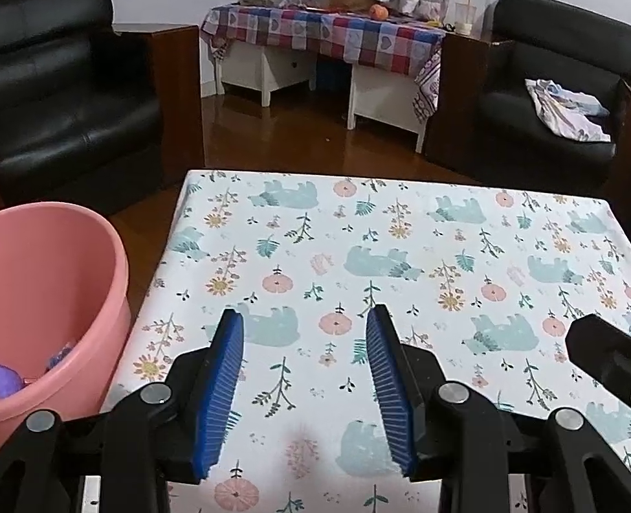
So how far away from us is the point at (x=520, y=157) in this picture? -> 4.1 feet
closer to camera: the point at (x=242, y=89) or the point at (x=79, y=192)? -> the point at (x=79, y=192)
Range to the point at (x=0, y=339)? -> 1.0 feet
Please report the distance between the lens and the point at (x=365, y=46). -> 4.8 feet
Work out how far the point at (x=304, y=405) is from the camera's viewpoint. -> 0.8 feet
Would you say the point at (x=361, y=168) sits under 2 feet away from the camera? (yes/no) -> no
